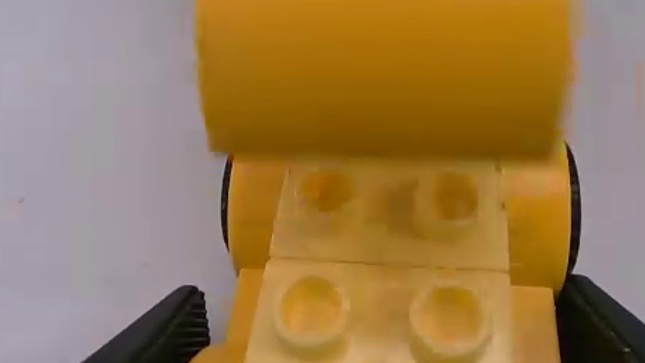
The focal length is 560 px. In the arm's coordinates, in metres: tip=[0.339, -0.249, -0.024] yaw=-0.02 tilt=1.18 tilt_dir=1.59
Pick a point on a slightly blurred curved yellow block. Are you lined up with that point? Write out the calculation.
Slightly blurred curved yellow block: pixel (386, 37)
Spot straight below the gripper: (379, 312)
Offset right in the picture ≈ 0.008 m
Offset up in the picture ≈ -0.002 m
Picture right, in the arm's axes = (cos(yaw), sin(yaw)) = (cos(-0.02), sin(-0.02)) = (1.000, -0.020)
Picture up, in the arm's axes = (-sin(yaw), cos(yaw)) = (0.020, 1.000)
Move = offset right * picture right + offset up * picture up = 0.008 * (1.000, -0.020) + (-0.002) * (0.020, 1.000) = (0.008, -0.002) m
Target = tip + move = (0.339, -0.249) + (0.008, -0.002) = (0.347, -0.251) m
Length of the move = sqrt(0.008^2 + (-0.002)^2) = 0.008 m
Lined up (within 0.02 m)? 0.008 < 0.02, so yes
